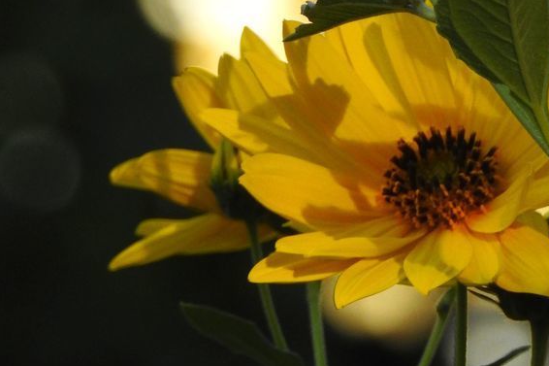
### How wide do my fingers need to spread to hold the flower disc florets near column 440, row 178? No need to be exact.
18 millimeters

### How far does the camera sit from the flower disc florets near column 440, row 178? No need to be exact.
424 millimeters

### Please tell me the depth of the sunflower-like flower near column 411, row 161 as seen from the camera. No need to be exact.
445 millimeters

